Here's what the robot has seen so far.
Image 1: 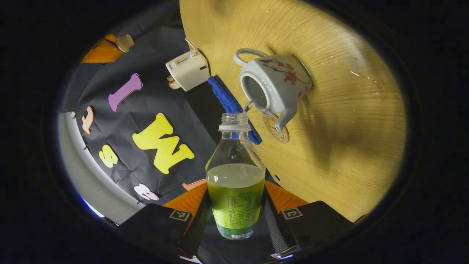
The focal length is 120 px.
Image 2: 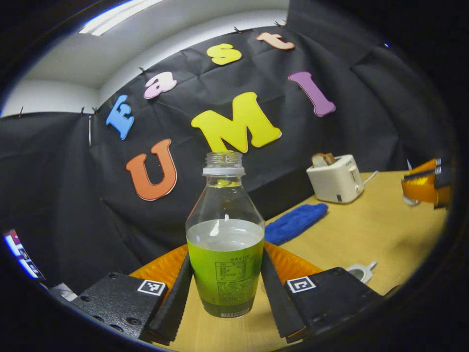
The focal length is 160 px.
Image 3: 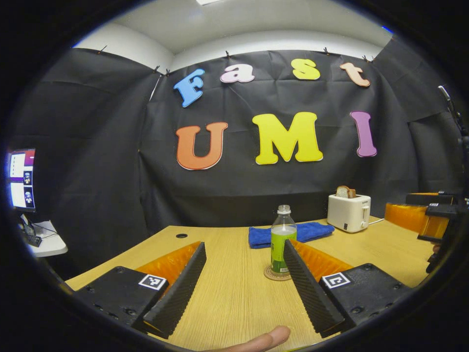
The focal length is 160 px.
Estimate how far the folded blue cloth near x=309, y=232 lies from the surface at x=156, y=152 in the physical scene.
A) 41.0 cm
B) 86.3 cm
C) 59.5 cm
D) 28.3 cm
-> B
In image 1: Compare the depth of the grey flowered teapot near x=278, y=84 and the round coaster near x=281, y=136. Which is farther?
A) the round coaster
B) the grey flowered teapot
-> A
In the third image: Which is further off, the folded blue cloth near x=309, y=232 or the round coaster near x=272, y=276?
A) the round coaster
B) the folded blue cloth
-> B
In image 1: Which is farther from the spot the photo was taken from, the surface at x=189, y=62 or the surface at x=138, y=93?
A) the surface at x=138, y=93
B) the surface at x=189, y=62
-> A
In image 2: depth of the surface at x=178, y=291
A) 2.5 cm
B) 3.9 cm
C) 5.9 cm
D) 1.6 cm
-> C
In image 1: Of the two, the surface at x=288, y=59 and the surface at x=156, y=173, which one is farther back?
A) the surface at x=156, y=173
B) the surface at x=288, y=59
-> A
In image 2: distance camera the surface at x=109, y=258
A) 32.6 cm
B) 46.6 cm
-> B
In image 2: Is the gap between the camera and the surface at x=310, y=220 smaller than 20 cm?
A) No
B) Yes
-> A
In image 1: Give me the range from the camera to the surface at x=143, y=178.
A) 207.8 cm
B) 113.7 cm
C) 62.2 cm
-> C
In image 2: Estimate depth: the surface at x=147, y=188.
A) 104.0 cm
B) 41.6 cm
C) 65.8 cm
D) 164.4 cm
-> C
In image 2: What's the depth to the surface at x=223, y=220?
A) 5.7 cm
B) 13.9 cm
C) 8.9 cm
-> C
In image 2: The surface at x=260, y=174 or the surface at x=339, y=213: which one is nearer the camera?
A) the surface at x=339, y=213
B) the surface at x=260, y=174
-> A
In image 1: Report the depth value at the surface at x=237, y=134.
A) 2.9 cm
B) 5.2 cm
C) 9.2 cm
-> C
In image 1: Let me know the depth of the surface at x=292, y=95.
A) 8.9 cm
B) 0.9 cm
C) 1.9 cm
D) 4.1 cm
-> A
